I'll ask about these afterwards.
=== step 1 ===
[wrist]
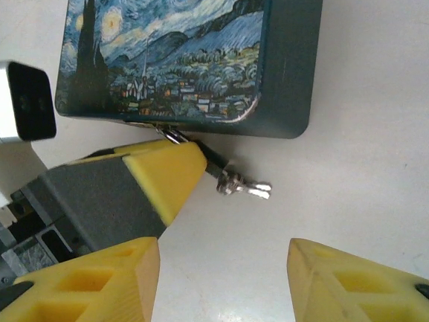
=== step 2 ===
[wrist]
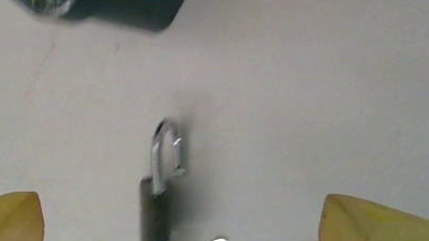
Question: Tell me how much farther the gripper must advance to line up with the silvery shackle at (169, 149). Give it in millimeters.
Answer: 94 mm

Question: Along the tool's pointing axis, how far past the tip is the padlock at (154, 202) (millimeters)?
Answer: 73 mm

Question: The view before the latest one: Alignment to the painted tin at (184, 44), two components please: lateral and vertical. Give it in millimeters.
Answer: left 20 mm; up 53 mm

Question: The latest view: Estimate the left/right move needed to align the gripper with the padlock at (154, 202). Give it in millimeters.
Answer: left 11 mm

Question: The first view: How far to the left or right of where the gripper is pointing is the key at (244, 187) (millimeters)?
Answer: right 16 mm

